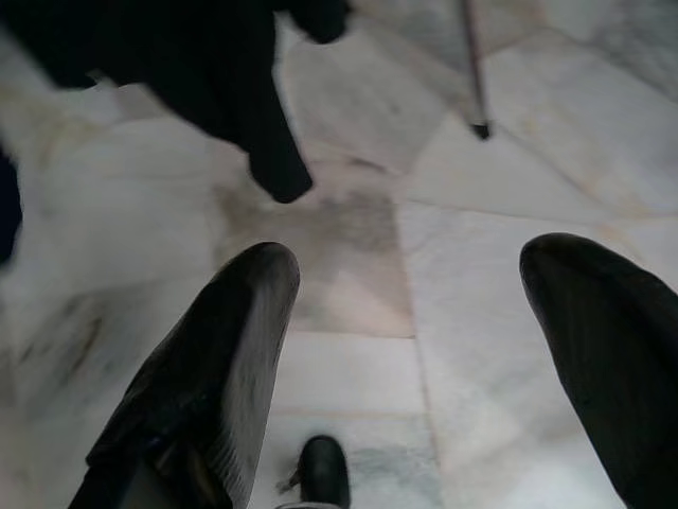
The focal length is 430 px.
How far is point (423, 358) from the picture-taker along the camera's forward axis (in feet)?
2.126

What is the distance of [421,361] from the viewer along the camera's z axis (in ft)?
2.124

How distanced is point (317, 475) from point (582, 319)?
1.898 feet

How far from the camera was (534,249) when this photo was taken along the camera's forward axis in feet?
0.313

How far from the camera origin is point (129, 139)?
2.724ft

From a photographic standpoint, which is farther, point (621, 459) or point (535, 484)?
point (535, 484)

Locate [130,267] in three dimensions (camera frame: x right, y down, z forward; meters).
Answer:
(-0.381, 0.031, 0.777)

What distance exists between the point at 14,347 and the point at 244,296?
32.66 inches

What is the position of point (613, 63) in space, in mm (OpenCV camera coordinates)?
(536, -367, 831)

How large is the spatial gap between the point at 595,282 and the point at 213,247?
73.0 centimetres

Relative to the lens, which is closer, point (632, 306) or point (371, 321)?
point (632, 306)

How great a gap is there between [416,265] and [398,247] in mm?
41

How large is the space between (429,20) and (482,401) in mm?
709

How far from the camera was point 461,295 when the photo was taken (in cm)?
67.5

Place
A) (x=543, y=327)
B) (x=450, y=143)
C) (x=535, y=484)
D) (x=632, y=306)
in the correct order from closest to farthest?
(x=632, y=306), (x=543, y=327), (x=535, y=484), (x=450, y=143)

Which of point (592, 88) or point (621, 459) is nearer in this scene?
point (621, 459)

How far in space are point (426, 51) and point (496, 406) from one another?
648 millimetres

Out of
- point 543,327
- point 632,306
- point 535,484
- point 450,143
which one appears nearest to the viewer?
point 632,306

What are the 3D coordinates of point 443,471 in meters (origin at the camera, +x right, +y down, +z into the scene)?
(0.148, 0.315, 0.609)

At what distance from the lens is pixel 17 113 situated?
83.9 cm

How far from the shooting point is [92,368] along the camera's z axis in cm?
67.9

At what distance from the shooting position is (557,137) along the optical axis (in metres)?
0.801

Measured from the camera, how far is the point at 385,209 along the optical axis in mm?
715
